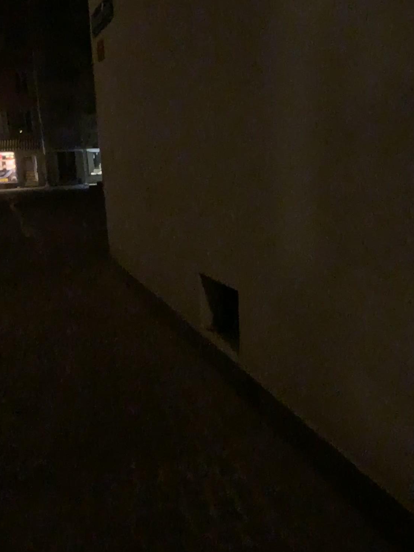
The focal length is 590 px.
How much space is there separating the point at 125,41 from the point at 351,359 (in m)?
3.69

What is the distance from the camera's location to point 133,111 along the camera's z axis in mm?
4864

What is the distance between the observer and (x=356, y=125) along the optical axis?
2.02 metres

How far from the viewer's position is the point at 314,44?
221cm

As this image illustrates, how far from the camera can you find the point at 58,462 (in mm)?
2693

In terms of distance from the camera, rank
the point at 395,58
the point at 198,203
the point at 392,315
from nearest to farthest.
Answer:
the point at 395,58
the point at 392,315
the point at 198,203

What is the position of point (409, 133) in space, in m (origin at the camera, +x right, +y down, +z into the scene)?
(0.61, -0.43, 1.78)

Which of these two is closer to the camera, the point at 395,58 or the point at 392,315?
the point at 395,58

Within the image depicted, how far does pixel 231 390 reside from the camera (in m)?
3.35

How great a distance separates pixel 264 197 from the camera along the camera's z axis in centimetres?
277

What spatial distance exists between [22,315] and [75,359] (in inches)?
49.3

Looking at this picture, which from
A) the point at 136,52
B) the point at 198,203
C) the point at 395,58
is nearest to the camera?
the point at 395,58

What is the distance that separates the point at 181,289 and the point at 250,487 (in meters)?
1.90

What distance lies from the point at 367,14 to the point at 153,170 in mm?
2722

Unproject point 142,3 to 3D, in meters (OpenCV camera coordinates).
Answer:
(-0.47, -1.96, 4.31)

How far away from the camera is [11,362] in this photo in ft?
13.0

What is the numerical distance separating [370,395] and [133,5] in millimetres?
3634

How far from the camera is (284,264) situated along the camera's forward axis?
8.71ft

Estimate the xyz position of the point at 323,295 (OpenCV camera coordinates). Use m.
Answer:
(0.46, 0.08, 2.36)

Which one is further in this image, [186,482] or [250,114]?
[250,114]

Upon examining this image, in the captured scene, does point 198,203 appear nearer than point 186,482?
No

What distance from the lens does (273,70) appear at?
2540mm

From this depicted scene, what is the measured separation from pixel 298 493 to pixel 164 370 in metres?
1.48
